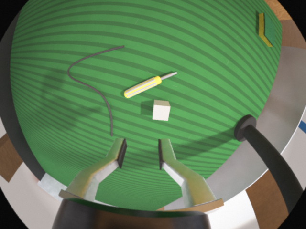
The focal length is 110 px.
Q: Say how the jaws should travel, in their own frame, to arrive at the screwdriver seen at (x=147, y=85). Measure in centimeters. A rough figure will do.
A: Right: 0 cm, then up: 4 cm, then forward: 11 cm.
Q: Sighting down the gripper, is the block seen at (x=161, y=110) within 4.8 cm of that line? True or false?
A: True.
Q: What distance along the pointing axis separates the jaws from the block seen at (x=161, y=110) in centimeters? A rough figure will do.
A: 10 cm.
